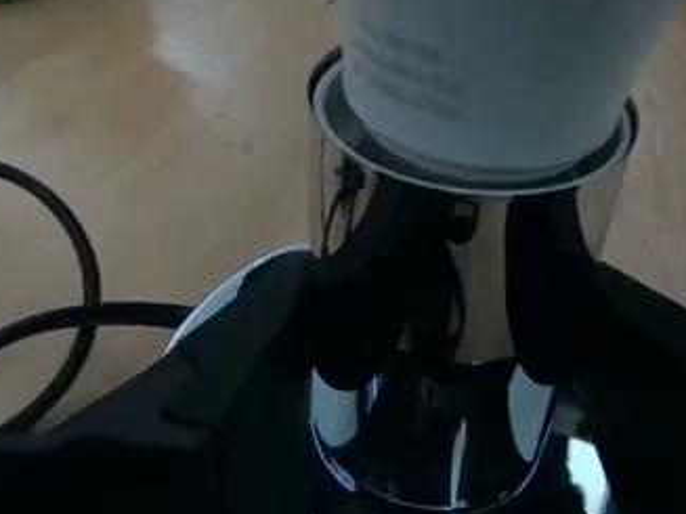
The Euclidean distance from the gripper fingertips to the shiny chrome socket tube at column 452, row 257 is 3.0 cm.
